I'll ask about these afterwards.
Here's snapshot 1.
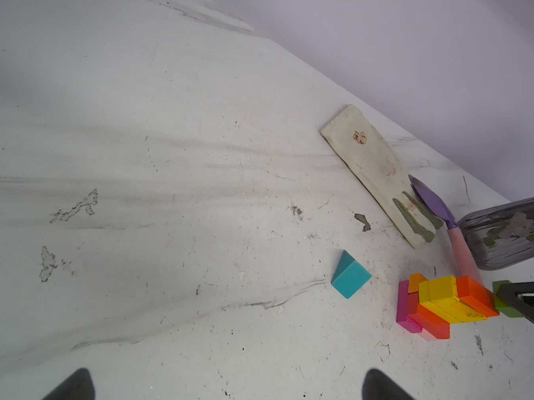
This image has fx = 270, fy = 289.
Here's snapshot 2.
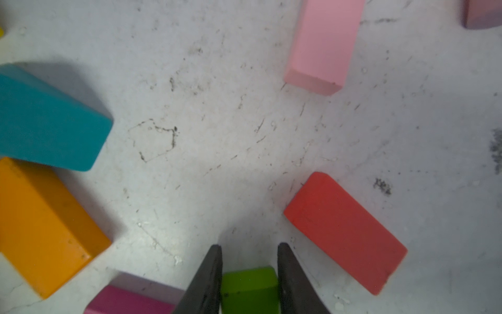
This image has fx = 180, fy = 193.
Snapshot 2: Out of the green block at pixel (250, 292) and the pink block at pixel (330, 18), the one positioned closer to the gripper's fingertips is the green block.
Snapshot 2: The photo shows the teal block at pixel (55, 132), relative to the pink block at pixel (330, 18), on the left.
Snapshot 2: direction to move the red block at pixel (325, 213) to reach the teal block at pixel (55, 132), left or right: left
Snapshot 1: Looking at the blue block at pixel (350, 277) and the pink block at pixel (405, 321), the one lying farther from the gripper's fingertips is the pink block.
